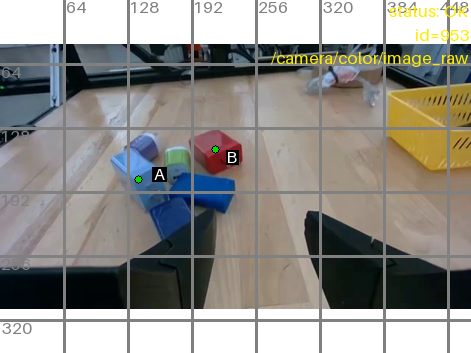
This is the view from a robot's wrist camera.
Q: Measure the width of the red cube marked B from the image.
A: Around 5.9 centimetres across.
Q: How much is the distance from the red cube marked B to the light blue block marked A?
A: I get 9.6 centimetres.
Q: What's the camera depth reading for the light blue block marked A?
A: About 22.3 centimetres from the camera.
